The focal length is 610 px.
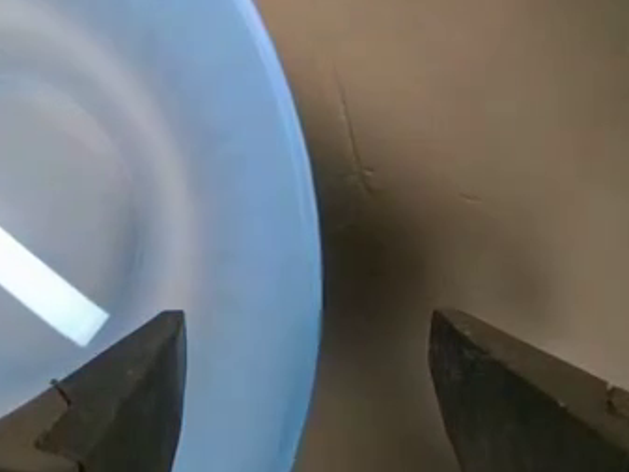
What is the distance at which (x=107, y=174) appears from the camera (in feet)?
0.493

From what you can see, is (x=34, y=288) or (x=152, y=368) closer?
(x=152, y=368)

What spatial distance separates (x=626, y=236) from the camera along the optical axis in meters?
0.157

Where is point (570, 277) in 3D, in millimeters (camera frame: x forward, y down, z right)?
(158, 10, 63)

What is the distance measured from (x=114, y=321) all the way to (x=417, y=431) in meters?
0.085

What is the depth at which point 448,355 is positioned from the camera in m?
0.099

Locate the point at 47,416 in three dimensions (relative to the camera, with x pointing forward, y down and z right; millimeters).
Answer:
(63, 20, -29)

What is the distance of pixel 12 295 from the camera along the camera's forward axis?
0.508 feet

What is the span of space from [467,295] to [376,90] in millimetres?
57

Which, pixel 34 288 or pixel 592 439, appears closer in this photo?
pixel 592 439

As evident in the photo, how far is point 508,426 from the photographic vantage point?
0.270 feet

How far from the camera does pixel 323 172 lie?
154 mm

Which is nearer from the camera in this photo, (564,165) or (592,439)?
(592,439)

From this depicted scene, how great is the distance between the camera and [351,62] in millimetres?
150

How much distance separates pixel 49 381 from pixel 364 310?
8.8 cm

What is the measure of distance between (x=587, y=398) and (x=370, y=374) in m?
0.091

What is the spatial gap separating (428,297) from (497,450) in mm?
75

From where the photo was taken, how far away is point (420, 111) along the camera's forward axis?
0.152 metres

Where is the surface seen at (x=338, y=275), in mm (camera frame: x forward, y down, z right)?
(158, 10, 6)

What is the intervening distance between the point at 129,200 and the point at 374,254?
0.210 feet

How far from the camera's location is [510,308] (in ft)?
0.523
